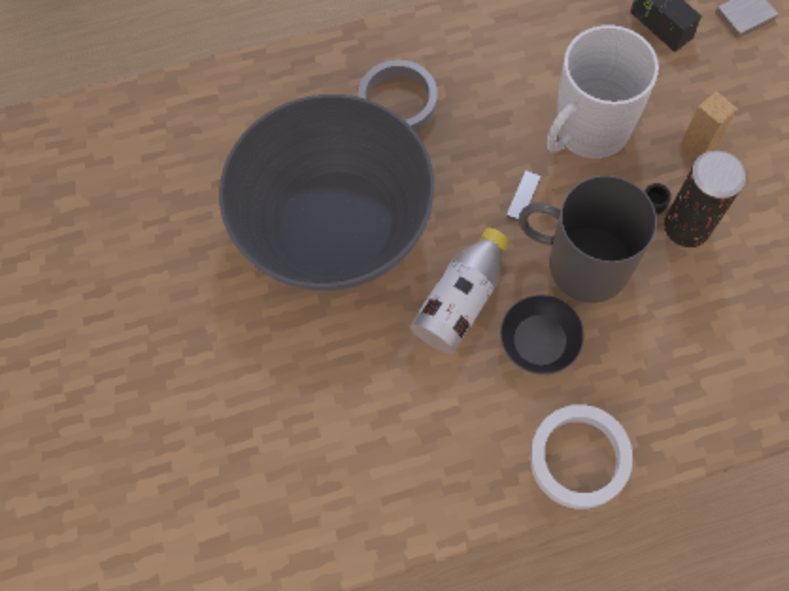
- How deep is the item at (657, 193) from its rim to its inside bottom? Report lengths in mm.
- 16 millimetres
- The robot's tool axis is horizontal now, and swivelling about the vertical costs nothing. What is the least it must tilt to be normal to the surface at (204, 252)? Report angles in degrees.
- 90 degrees
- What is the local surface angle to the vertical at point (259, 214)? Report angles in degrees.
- 37 degrees
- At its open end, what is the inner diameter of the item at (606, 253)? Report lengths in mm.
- 92 millimetres
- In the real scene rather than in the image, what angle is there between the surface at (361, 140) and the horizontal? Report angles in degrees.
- 57 degrees
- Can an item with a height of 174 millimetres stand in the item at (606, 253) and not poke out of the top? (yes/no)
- no
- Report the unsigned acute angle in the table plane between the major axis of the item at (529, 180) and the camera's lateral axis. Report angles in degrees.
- 66 degrees
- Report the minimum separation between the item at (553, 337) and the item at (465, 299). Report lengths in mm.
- 25 millimetres
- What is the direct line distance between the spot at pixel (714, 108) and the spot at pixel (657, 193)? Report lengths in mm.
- 113 millimetres
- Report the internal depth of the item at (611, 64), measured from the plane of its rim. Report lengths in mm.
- 120 millimetres
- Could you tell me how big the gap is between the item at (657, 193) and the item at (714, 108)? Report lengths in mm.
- 62 millimetres
